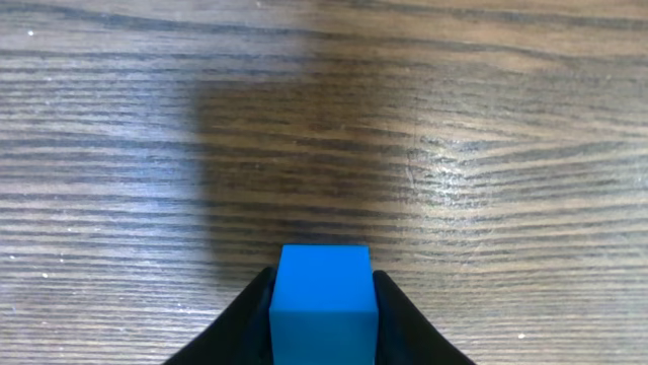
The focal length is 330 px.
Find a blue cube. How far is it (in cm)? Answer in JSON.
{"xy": [322, 307], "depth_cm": 7.7}
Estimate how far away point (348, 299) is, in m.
0.08
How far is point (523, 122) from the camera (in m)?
0.09
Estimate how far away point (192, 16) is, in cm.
7.6
